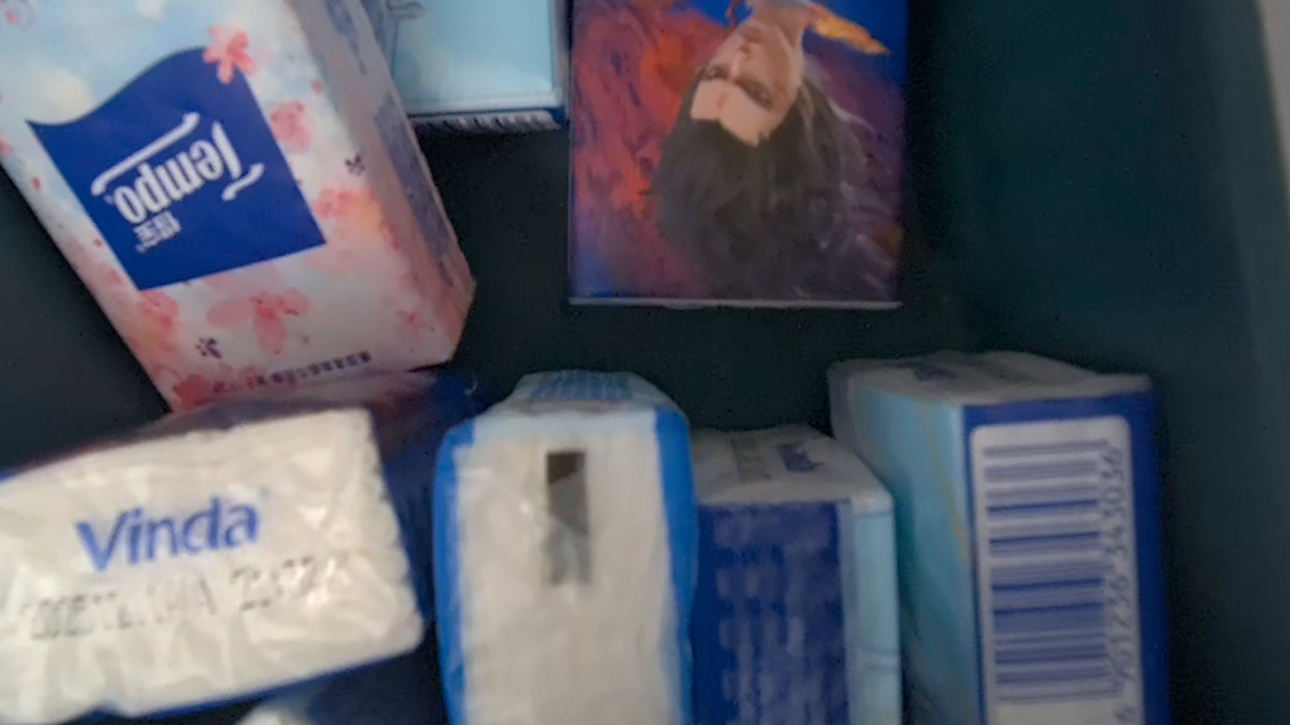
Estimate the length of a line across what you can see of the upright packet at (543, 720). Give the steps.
True size ~ 2.3 cm
Edges: (450, 720), (689, 720)
Size in pixels = 689 - 450 = 239 px
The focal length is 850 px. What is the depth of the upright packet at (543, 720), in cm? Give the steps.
Depth = focal length * true size / size in pixels = 850 * 2.3 / 239 = 8.2 cm
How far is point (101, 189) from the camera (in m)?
0.120
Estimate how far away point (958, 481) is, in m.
0.102
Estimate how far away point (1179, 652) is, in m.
0.107
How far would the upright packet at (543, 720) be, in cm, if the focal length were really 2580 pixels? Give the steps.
Depth = focal length * true size / size in pixels = 2580 * 2.3 / 239 = 24.8 cm
